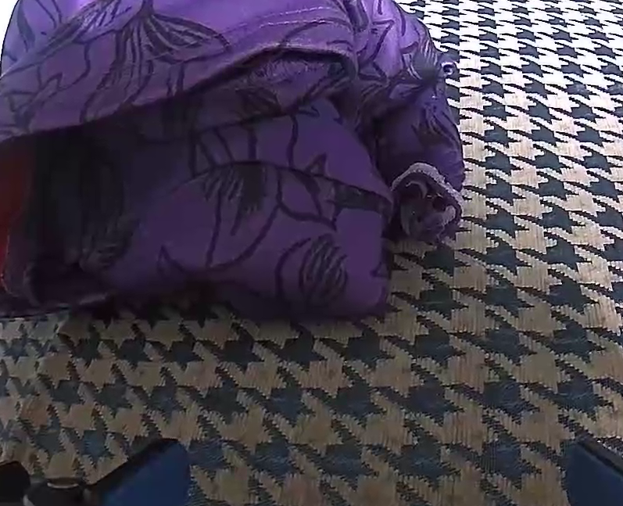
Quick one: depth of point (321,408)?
7.5 in
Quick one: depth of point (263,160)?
7.7 in
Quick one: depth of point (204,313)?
9.4 in
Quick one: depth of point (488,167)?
10.4 in
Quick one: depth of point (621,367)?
6.7 in
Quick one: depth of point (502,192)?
9.9 in
